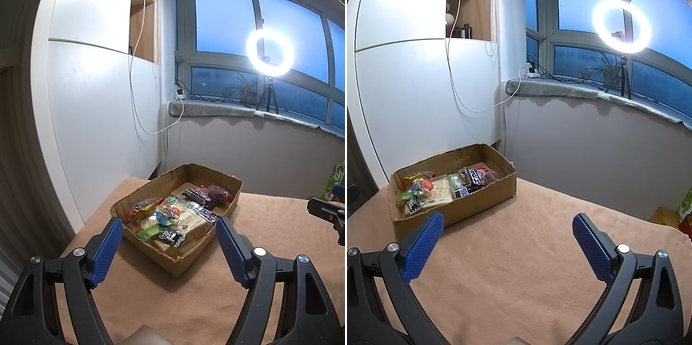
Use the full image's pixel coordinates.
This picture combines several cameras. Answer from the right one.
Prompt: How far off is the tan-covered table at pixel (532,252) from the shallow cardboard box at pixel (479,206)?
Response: 130 mm.

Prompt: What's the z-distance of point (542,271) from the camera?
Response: 220 mm.

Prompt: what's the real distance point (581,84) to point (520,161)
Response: 561 mm.

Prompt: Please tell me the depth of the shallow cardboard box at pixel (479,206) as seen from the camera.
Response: 299 mm.

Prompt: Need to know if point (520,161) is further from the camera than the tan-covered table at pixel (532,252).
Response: Yes.

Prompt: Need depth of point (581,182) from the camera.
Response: 779 mm.

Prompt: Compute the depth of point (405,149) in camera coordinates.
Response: 404 mm.

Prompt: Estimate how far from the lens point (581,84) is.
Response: 771 mm.

